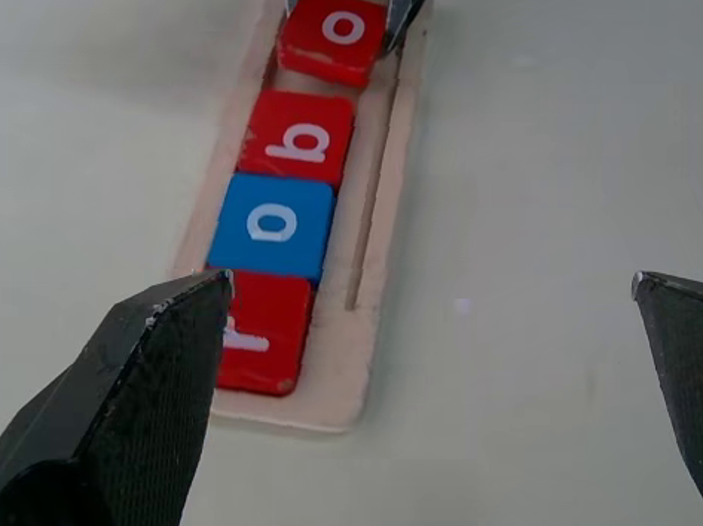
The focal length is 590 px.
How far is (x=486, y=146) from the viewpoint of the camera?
19.0 centimetres

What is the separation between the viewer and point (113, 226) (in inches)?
7.11

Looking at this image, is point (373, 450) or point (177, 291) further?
point (373, 450)

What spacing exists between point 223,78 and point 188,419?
0.148m

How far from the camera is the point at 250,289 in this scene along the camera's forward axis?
0.162 meters

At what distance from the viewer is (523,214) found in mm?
180

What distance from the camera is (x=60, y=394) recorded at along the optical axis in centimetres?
6.6

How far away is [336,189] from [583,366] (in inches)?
3.47

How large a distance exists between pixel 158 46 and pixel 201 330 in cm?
15.5

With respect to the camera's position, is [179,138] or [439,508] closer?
[439,508]

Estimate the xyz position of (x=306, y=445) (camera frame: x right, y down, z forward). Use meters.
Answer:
(-0.011, 0.047, 0.155)

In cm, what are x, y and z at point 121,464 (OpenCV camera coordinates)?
(-2.5, 2.2, 6.5)

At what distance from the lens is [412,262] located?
17.5 centimetres

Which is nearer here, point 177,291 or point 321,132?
point 177,291

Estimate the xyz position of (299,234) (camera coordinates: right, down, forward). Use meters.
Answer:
(-0.015, -0.008, 0.169)

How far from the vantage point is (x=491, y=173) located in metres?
0.186

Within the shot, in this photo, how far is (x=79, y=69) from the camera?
0.205m

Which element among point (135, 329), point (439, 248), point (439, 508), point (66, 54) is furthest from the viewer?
point (66, 54)

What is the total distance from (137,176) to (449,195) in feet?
0.324

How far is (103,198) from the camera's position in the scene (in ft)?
0.606

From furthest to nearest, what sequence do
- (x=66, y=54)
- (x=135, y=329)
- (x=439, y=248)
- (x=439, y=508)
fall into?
(x=66, y=54) → (x=439, y=248) → (x=439, y=508) → (x=135, y=329)

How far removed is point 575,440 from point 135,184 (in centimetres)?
15.0

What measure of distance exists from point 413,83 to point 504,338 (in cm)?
9.2
